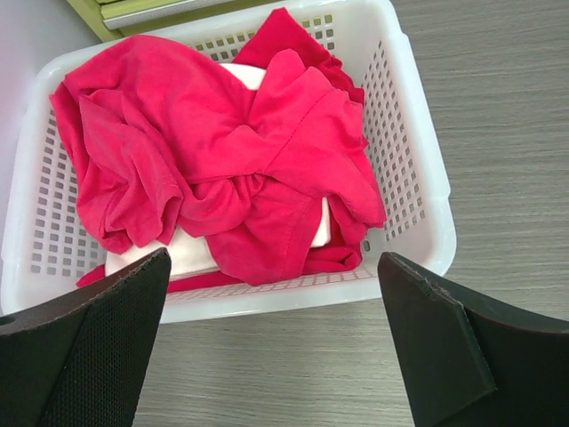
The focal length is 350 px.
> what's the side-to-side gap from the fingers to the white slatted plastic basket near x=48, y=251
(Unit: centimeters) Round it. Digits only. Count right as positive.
-21
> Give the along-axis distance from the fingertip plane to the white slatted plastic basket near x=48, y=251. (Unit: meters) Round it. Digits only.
0.09
